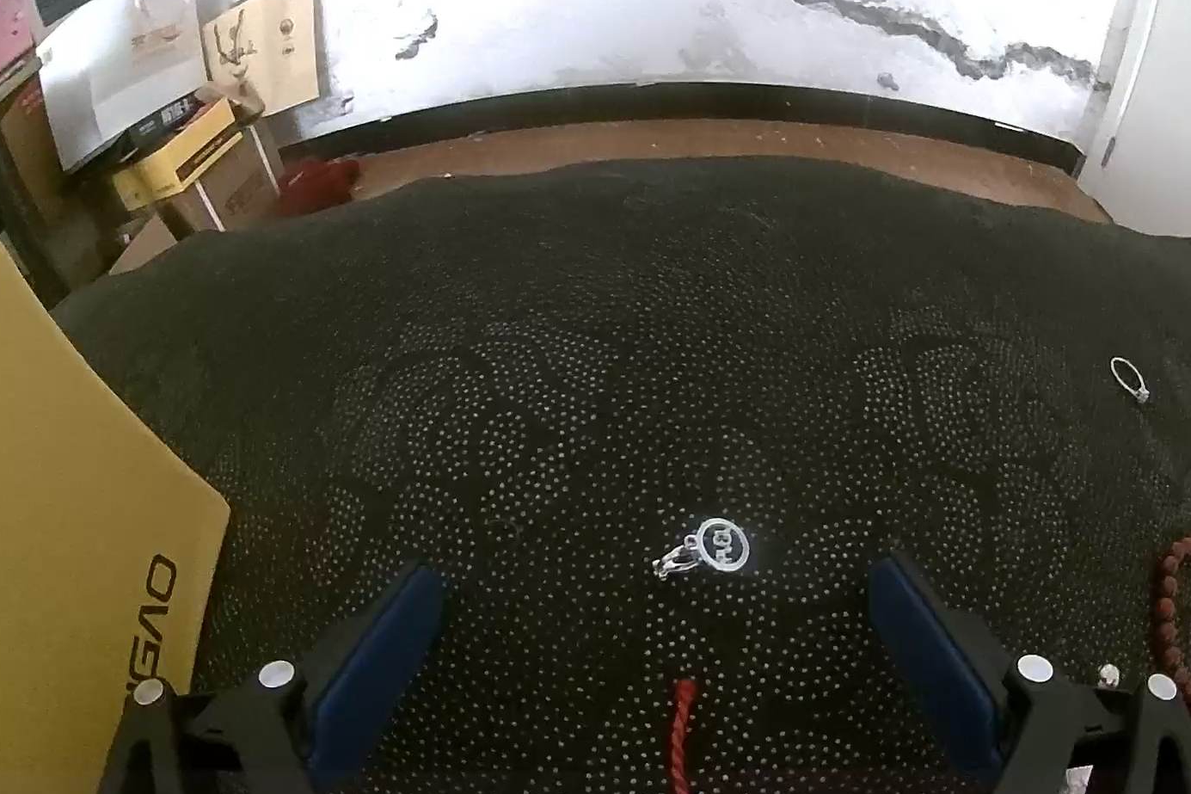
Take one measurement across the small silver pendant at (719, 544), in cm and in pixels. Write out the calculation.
True size: about 1.9 cm
Edge pixels: (670, 550), (748, 541)
Apparent size = sqrt((748 - 670)^2 + (550 - 541)^2) = 79 px
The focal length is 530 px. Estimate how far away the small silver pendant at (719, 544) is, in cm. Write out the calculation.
Depth = focal length * true size / apparent size = 530 * 1.9 / 79 = 12.7 cm
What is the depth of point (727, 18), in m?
1.017
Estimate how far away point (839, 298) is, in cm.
17.0
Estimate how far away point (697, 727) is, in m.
0.097
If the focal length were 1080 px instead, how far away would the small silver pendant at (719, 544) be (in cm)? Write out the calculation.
Depth = focal length * true size / apparent size = 1080 * 1.9 / 79 = 26.0 cm
